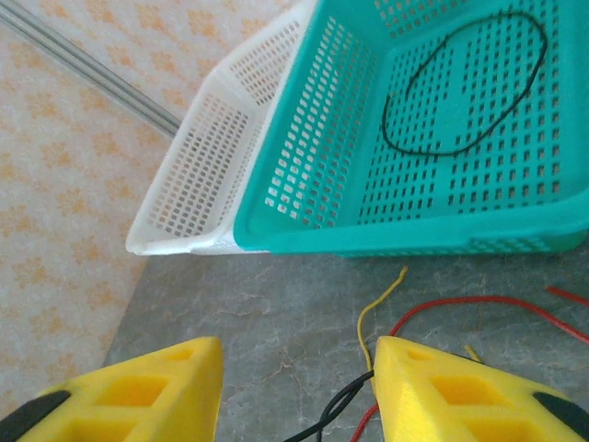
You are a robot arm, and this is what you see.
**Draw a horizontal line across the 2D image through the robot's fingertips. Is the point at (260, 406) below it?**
Yes

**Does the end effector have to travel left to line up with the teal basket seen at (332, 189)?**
No

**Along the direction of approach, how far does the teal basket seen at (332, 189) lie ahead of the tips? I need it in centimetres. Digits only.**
27.2

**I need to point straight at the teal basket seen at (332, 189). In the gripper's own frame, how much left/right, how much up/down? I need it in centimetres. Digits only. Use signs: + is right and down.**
[3.4, 6.1]

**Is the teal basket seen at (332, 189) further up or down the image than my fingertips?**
Up

